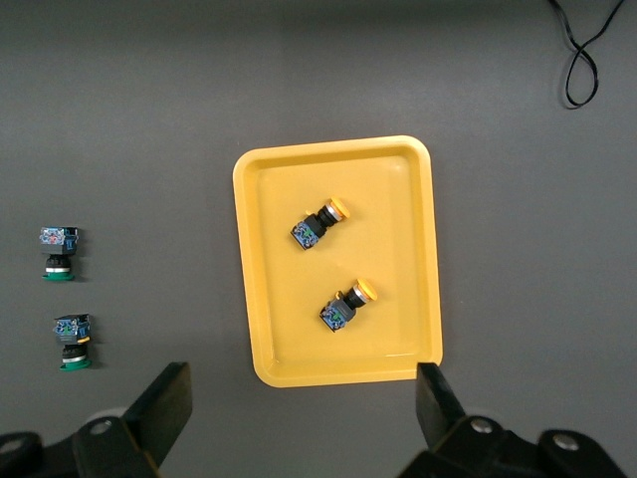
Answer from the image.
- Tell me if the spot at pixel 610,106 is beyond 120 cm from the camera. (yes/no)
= no
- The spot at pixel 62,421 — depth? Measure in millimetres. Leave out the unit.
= 602
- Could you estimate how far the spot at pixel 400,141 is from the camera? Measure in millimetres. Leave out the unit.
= 508
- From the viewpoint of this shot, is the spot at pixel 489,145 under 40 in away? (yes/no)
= yes
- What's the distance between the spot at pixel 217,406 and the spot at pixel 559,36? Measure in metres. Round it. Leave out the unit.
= 0.72
